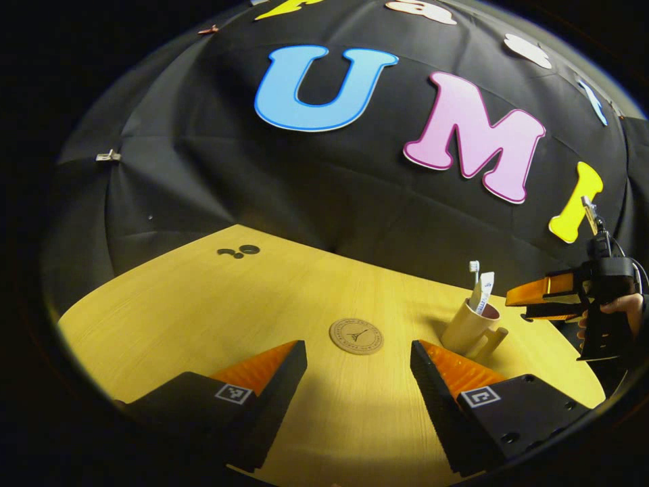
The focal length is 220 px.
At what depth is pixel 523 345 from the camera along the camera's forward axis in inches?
11.09

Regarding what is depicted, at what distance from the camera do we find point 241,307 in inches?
12.64

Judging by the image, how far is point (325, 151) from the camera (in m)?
0.46

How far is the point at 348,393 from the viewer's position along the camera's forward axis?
202 mm

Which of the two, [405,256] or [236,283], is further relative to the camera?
[405,256]

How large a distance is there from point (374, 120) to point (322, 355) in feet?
1.69

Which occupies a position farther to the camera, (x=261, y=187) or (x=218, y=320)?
(x=261, y=187)

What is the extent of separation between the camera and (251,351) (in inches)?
9.54

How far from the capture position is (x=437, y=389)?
0.07 m

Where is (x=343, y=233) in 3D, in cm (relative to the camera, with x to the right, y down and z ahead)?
(4.8, -3.1, 56.5)

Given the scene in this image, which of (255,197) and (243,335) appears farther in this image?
(255,197)

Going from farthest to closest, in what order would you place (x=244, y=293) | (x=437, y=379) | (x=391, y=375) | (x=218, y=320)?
1. (x=244, y=293)
2. (x=218, y=320)
3. (x=391, y=375)
4. (x=437, y=379)

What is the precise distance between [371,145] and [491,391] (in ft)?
1.63

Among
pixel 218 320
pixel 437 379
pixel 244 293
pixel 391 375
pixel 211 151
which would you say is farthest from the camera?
pixel 211 151

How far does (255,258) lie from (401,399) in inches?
16.69

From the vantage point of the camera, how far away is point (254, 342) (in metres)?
0.26

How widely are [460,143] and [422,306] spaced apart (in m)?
0.43

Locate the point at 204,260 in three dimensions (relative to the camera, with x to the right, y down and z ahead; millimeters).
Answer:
(-266, 38, 424)

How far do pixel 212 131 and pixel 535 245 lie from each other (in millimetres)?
995

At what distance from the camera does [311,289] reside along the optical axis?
418 millimetres

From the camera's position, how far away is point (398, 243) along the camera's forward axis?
1.751 feet

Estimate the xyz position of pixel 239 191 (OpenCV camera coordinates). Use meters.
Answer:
(-0.241, -0.162, 0.560)

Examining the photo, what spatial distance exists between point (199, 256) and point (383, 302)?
42.1 cm
